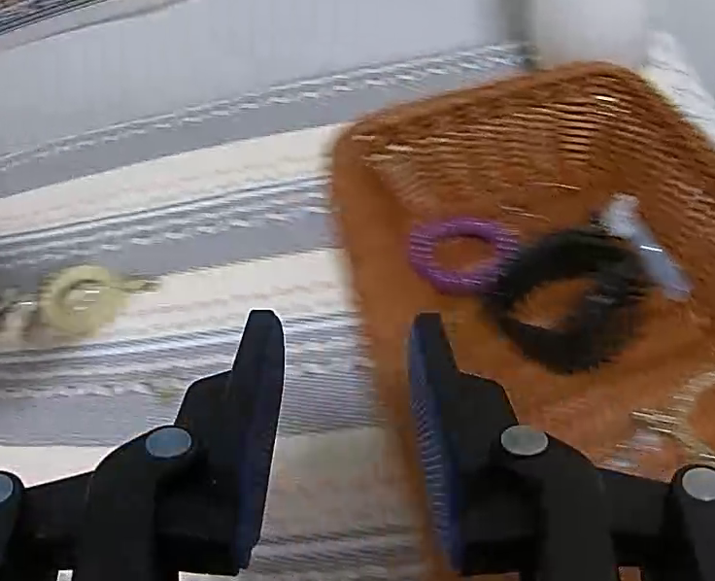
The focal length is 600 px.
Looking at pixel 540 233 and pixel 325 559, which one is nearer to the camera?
pixel 325 559

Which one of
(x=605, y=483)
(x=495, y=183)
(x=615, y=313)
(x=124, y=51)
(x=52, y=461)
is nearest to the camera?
(x=605, y=483)

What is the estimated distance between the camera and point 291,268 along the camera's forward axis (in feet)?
1.189

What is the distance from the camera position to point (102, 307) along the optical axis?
37.2 cm

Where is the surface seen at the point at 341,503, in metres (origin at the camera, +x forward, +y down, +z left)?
(0.261, 0.098, 0.007)

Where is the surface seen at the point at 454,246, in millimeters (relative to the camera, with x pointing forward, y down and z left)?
(323, -23, -53)

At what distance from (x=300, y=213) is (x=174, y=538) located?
1.088 feet

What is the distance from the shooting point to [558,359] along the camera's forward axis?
0.243 metres

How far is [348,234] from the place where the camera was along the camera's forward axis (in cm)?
27.6

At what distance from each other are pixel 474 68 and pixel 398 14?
0.253 ft

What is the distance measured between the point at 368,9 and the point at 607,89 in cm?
21.7

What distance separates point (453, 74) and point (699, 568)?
441mm

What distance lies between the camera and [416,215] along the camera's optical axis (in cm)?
34.9

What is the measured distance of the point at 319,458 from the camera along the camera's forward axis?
10.97 inches

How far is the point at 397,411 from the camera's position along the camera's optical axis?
214 mm

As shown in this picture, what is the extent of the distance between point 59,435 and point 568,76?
0.366 metres

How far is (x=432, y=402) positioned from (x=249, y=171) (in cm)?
36.3

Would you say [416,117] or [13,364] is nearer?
[416,117]

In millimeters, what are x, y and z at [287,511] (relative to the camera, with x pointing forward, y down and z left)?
(263, 104, 31)

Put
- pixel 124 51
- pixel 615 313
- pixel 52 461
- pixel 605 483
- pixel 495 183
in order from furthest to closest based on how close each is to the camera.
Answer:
pixel 124 51
pixel 495 183
pixel 52 461
pixel 615 313
pixel 605 483

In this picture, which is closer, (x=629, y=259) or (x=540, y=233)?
(x=629, y=259)

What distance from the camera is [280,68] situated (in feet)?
1.575

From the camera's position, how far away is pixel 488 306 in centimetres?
27.2
